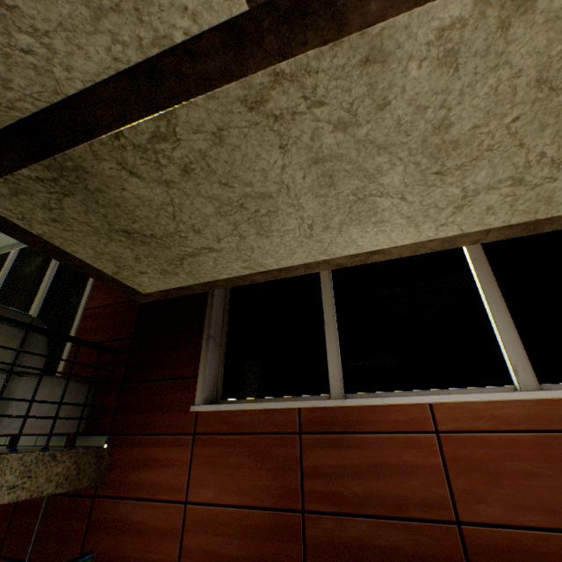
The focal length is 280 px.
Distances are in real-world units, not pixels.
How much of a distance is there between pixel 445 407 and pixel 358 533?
104cm

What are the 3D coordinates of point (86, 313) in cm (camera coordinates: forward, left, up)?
(378, 262, -44)

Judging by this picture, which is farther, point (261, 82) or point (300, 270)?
point (300, 270)

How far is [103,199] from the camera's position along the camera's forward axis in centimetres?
196

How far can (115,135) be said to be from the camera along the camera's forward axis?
60.4 inches

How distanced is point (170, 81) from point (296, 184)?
874 mm

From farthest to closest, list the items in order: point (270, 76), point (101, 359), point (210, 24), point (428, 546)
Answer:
1. point (101, 359)
2. point (428, 546)
3. point (270, 76)
4. point (210, 24)

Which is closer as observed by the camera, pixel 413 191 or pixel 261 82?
pixel 261 82

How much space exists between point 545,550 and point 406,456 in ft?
2.57

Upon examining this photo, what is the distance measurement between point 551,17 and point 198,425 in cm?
333

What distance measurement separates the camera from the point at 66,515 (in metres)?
2.62

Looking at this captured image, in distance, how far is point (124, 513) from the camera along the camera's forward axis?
2.46 meters

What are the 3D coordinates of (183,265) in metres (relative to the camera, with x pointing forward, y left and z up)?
(2.74, 0.95, 0.15)

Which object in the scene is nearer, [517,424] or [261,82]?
[261,82]

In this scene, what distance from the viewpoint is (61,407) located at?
2.69 meters

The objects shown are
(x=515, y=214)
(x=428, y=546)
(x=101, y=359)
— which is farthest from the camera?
(x=101, y=359)

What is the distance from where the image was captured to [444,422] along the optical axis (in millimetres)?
1995

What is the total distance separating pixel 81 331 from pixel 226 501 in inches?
111

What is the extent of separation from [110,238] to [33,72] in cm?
137

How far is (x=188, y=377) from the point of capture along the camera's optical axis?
2.84 m

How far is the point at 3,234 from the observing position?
16.6ft

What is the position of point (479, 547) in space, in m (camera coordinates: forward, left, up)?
(1.68, -1.18, -1.59)

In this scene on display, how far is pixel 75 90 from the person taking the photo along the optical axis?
1.28m
